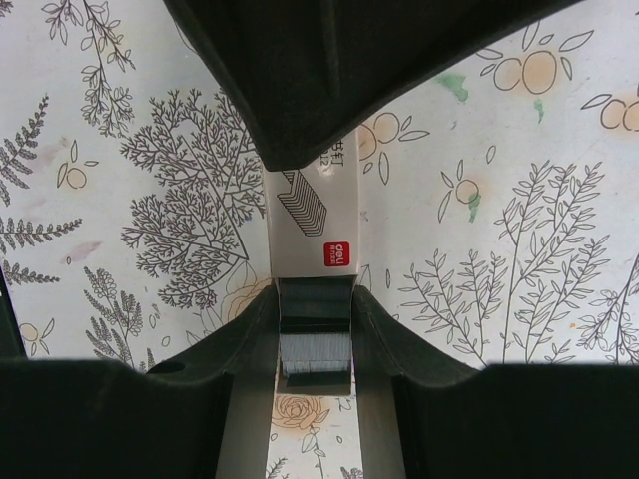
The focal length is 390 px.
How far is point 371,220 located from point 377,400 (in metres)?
0.08

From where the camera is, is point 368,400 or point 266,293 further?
point 266,293

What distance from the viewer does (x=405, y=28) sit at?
0.243 feet

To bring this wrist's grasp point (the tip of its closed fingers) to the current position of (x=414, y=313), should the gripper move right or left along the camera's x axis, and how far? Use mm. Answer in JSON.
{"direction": "right", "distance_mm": 39}

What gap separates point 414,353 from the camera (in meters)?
0.08

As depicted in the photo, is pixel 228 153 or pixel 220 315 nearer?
pixel 228 153

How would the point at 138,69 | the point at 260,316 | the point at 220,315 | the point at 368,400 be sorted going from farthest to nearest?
1. the point at 220,315
2. the point at 138,69
3. the point at 260,316
4. the point at 368,400

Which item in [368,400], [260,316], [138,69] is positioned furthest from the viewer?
[138,69]

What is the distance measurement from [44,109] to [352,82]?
112 millimetres

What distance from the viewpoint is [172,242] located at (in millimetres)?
148

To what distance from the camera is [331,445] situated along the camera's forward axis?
0.584 ft

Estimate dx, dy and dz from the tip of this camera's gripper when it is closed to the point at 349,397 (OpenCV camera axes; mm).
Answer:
(14, 47, 19)

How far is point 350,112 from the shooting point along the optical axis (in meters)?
0.09

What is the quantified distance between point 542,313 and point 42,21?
0.668 feet

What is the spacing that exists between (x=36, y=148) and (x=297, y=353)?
119 millimetres

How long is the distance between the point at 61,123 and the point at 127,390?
13.5 cm

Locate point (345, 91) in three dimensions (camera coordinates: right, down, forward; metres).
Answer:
(0.006, -0.034, 0.088)

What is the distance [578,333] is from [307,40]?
0.15 m

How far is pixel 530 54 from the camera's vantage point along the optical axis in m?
0.12

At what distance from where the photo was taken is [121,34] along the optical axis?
0.12m

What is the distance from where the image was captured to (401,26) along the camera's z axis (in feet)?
0.24

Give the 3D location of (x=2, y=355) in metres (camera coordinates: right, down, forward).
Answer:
(-0.138, 0.049, 0.169)

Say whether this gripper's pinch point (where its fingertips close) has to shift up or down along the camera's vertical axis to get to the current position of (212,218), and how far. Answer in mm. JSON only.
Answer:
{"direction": "up", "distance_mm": 29}

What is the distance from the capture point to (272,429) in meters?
0.18

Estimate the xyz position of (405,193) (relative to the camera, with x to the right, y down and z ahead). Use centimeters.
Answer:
(3.0, -1.8, 13.9)

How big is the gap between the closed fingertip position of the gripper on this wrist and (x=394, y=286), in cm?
3.0

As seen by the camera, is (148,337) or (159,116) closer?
(159,116)
